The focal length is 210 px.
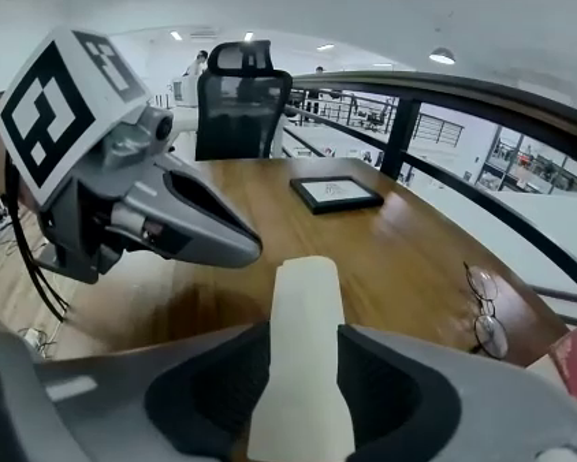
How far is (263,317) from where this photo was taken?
0.178 m

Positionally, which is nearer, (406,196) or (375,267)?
(375,267)

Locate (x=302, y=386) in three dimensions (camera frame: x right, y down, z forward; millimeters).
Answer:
(9, 111, 127)

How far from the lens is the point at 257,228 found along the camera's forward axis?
0.282 meters

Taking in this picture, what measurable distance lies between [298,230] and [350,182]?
206 mm

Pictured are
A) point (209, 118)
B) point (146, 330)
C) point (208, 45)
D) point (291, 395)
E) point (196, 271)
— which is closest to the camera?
point (291, 395)

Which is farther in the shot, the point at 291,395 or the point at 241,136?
the point at 241,136

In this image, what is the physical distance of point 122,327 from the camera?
15.1cm

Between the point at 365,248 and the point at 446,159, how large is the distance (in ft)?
21.657

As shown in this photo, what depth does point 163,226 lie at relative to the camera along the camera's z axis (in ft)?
0.366

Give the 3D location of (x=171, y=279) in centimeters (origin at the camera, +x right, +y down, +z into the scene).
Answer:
(-12.4, 5.1, 20.2)

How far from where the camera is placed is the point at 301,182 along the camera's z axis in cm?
38.8

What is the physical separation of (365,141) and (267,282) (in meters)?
0.678

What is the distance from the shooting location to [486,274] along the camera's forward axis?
0.198 metres

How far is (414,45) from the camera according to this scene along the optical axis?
111.62 inches

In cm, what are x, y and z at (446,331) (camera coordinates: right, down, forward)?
(15.7, 10.3, 16.3)

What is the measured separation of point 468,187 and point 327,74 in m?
0.801

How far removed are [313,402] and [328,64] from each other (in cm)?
523.8

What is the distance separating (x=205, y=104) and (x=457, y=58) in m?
5.460

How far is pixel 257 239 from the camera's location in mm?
163

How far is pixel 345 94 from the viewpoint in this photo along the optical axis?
163.60 inches

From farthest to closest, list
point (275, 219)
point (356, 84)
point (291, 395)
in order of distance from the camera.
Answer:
point (356, 84), point (275, 219), point (291, 395)

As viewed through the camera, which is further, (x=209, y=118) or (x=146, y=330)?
(x=209, y=118)
